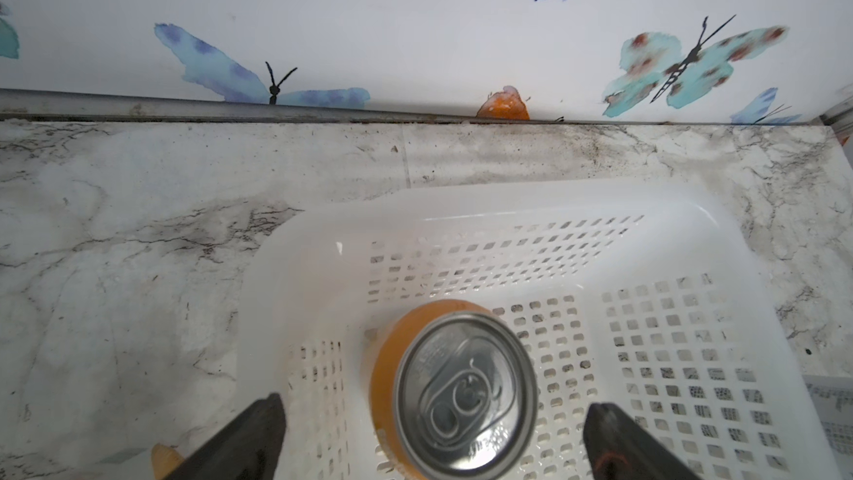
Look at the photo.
Using clock directions with 12 straight ahead, is the white basket at (612, 269) nearer 9 o'clock or 3 o'clock for someone in front of the camera facing it?
1. 9 o'clock 2. 3 o'clock
=> 1.
Is the white basket at (612, 269)'s pixel x-coordinate less than half the image width?
1. no 2. yes
=> 1.
